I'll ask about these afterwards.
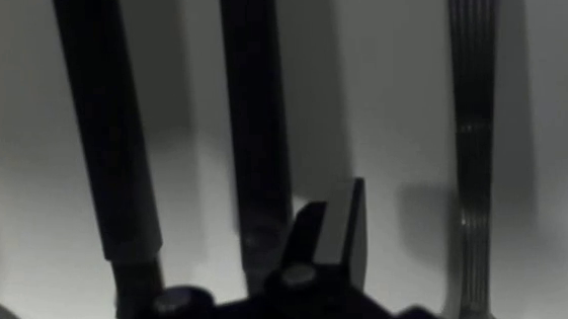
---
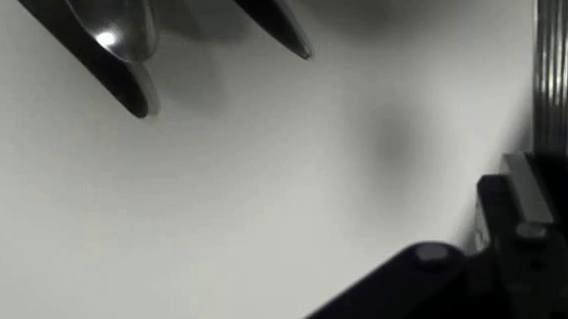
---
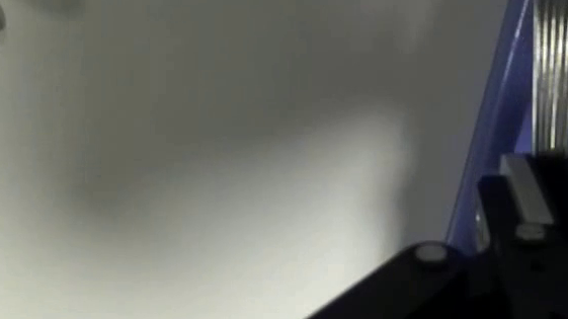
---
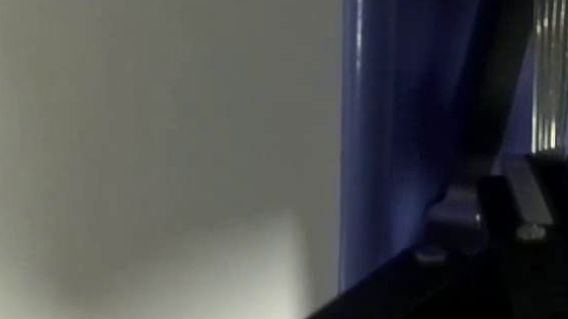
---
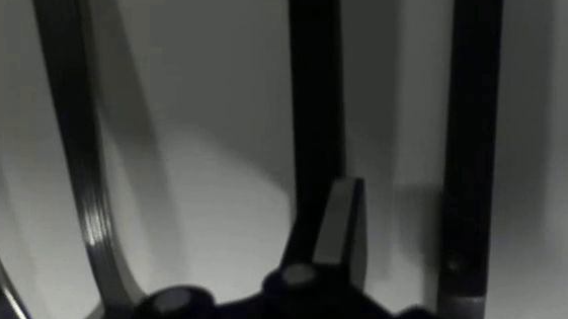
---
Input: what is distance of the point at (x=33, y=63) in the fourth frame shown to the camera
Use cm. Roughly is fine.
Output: 23cm or so.
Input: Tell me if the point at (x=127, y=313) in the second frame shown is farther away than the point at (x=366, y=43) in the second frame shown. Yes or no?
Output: yes
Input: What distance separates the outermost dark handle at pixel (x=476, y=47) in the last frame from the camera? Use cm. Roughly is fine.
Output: Close to 14cm.
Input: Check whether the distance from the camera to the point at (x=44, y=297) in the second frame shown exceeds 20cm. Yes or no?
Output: yes
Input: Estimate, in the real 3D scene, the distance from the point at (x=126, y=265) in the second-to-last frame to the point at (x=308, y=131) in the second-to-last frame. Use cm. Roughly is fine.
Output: They're about 9cm apart.
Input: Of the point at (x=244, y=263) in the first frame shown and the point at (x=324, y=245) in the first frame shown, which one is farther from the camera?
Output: The point at (x=244, y=263) in the first frame shown, by depth.
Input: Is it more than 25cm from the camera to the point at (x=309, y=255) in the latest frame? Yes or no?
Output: no
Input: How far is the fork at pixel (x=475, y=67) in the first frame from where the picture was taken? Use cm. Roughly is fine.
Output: Estimated at 15cm.
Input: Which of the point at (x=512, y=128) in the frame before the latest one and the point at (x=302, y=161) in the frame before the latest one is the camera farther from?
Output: the point at (x=302, y=161) in the frame before the latest one
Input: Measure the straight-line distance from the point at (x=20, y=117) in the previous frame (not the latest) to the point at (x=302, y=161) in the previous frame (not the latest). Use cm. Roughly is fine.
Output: roughly 9cm
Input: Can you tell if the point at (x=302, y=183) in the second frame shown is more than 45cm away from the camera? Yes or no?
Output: no
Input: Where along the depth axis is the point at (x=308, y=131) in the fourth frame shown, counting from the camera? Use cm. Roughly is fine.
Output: Its depth is about 23cm.
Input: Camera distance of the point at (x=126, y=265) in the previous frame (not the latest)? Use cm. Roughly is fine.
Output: Depth: 27cm.
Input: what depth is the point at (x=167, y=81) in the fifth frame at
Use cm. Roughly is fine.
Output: Approximately 16cm.
